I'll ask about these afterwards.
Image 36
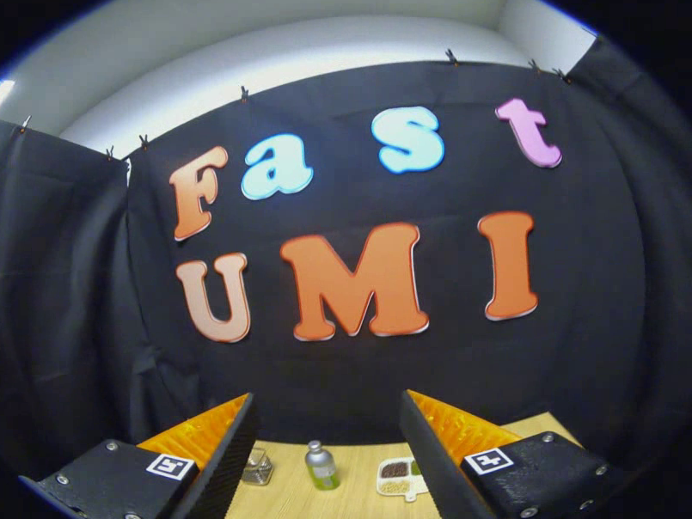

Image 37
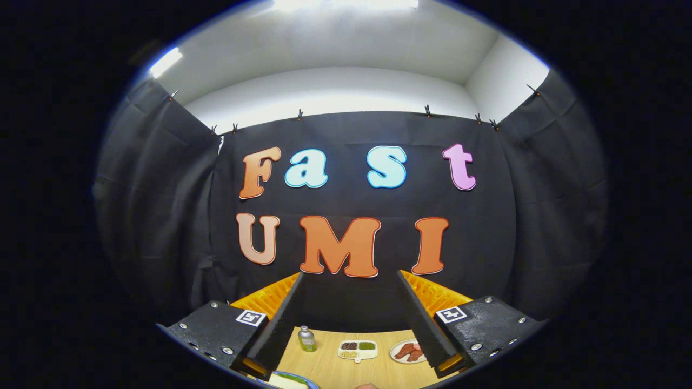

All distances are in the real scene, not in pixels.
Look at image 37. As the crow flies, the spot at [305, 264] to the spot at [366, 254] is 29.0 centimetres.
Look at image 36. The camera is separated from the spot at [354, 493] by 43.0 centimetres.
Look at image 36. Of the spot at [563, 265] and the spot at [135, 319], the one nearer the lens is the spot at [563, 265].
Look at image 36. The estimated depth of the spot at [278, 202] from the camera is 74.4 centimetres.
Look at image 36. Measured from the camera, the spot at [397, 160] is 66.4 centimetres away.
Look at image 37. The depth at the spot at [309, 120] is 89.1 centimetres.
